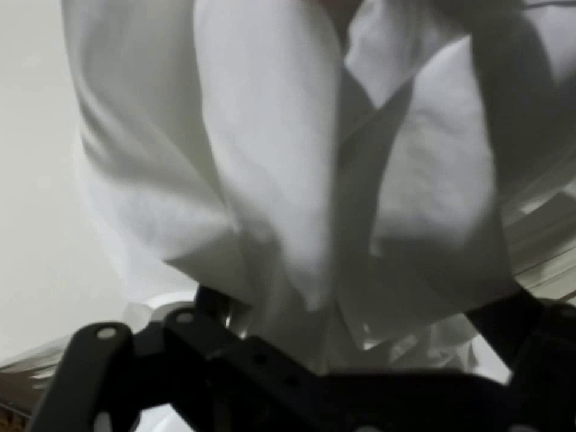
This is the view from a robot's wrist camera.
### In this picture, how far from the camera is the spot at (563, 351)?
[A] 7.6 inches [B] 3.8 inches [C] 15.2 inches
B

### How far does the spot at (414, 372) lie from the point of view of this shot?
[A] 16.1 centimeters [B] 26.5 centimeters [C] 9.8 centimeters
C

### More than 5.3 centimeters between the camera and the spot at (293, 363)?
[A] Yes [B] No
A

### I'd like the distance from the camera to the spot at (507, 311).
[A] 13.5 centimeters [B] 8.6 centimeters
A

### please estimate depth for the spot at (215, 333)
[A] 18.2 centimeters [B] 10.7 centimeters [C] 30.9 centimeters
B

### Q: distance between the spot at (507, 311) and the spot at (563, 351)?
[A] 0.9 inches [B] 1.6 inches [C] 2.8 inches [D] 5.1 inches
B

